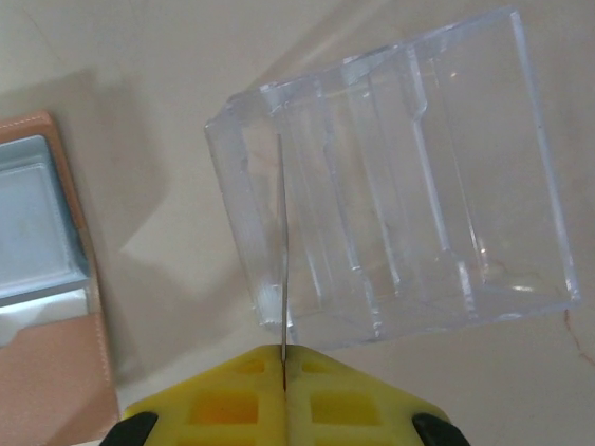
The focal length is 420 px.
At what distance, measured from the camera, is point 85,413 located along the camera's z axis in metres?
0.191

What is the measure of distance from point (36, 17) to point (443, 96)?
0.197 m

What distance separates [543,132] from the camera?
0.201 metres

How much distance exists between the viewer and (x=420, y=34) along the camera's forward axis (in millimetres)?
195

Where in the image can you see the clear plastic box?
(419, 208)

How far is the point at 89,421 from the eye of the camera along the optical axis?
19.1 cm

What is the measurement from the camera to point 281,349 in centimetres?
8.8

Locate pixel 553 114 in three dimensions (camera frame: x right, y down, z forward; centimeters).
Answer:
(12.1, -5.1, 20.0)

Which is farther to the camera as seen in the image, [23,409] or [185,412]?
[23,409]

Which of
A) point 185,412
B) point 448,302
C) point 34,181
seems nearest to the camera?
point 185,412

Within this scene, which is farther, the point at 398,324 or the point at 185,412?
the point at 398,324

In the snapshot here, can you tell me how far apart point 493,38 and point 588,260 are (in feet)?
0.382

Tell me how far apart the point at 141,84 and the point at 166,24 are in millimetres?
30

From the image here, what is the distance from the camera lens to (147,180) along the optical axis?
0.651 ft

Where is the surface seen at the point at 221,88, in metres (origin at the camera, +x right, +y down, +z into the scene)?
(-0.036, -0.064, 0.195)

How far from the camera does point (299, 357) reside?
83 millimetres

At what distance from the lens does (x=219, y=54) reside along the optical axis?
193mm

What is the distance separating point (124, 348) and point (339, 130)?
152mm
